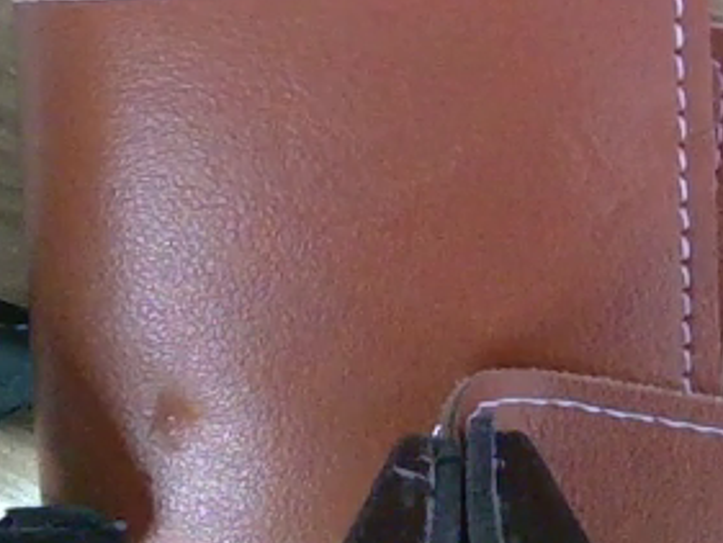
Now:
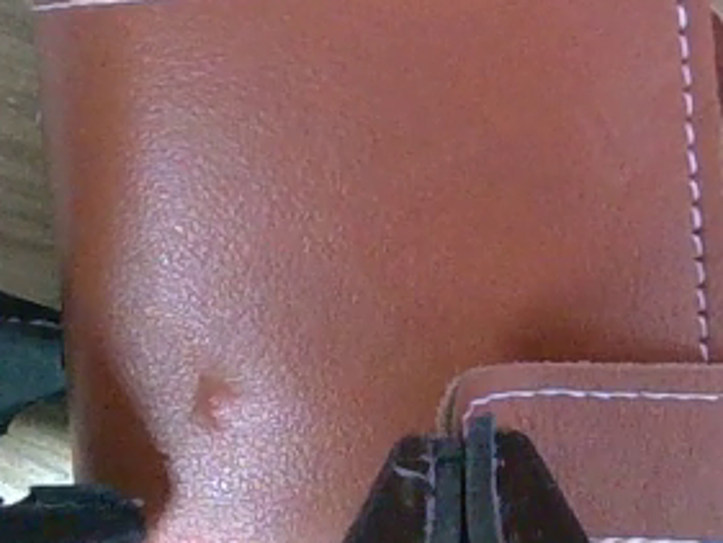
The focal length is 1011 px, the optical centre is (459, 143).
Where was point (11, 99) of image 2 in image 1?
[14, 70]
